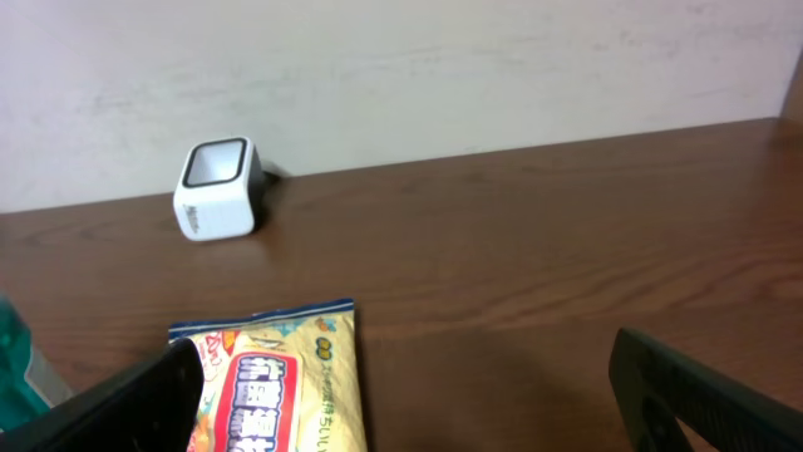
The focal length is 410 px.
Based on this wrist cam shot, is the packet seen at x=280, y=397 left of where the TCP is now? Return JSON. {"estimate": true}
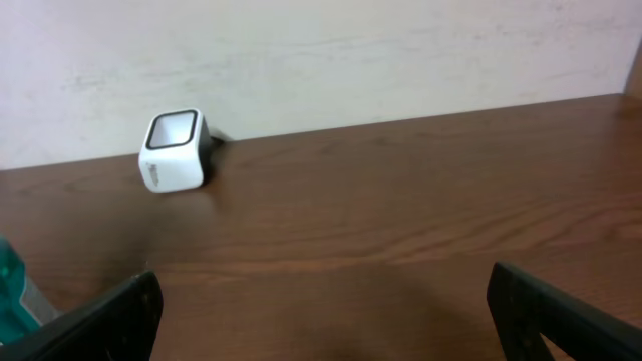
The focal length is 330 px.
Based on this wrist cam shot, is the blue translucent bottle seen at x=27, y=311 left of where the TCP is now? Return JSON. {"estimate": true}
